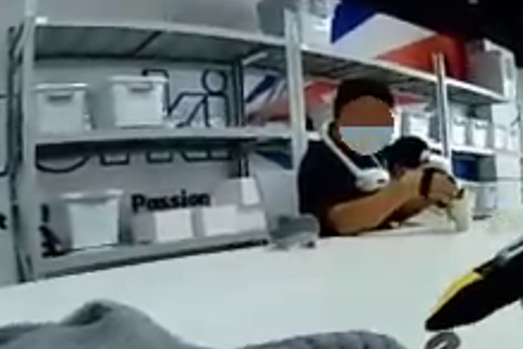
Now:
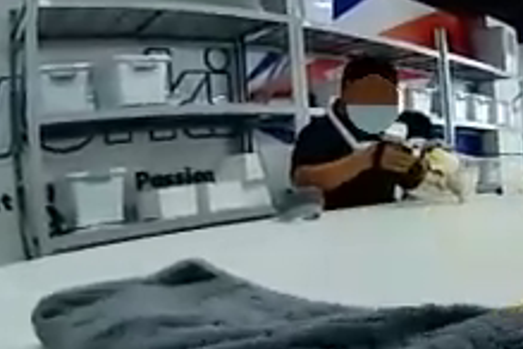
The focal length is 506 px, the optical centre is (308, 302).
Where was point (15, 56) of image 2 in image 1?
[12, 74]
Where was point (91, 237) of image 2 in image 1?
[84, 260]
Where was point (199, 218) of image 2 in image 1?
[192, 243]
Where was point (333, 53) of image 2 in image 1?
[329, 77]
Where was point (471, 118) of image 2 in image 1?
[468, 143]
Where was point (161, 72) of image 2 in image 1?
[157, 94]
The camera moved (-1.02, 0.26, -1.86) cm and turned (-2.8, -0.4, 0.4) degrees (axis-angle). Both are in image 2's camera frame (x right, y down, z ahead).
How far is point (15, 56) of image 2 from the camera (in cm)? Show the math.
In image 1: (12, 74)
Lens distortion: too large to triangulate
Depth by eye: about 241.5 cm
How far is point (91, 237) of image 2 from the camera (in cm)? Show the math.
In image 1: (84, 260)
Lens distortion: too large to triangulate
Depth by eye: about 235.8 cm
